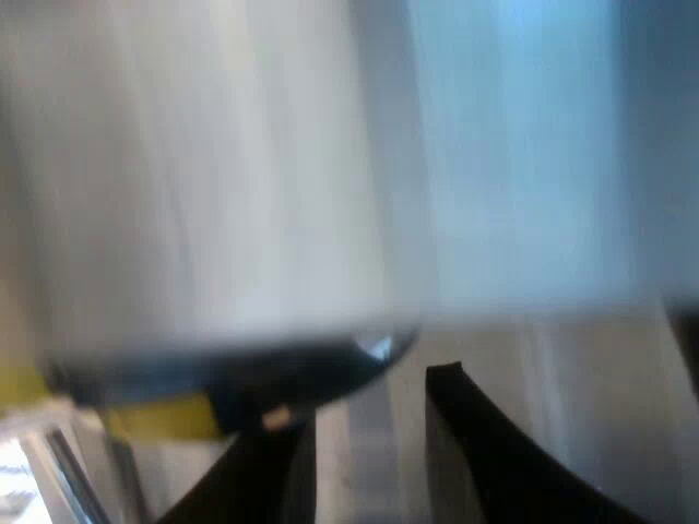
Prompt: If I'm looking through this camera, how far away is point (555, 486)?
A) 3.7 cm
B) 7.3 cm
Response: B

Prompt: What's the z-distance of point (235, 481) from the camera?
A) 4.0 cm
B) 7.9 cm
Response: B

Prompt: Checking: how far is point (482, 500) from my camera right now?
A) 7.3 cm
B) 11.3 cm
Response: A

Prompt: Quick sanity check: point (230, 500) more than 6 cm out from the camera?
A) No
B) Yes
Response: B

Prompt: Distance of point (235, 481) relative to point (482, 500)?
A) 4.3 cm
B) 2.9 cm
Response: B

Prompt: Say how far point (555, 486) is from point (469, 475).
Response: 1.0 cm

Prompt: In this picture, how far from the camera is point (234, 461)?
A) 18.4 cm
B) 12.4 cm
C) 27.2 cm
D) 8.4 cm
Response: D

